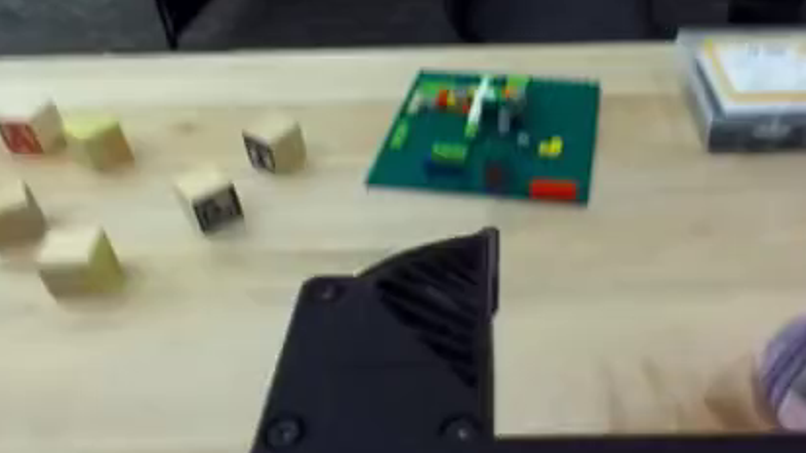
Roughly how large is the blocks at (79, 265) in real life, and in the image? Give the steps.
Physical size ≈ 4.4 cm
Opposite edges: (73, 228), (85, 297)
Size in the image = √((85 - 73)² + (297 - 228)²) = 70 px
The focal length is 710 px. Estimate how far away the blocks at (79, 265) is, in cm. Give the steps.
Depth = focal length · physical size / size in the image = 710 · 4.4 / 70 = 44.6 cm
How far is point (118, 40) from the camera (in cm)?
248.7
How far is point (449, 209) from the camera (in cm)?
50.2
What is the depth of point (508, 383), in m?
0.392
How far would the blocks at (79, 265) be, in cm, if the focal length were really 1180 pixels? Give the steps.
Depth = focal length · physical size / size in the image = 1180 · 4.4 / 70 = 74.2 cm
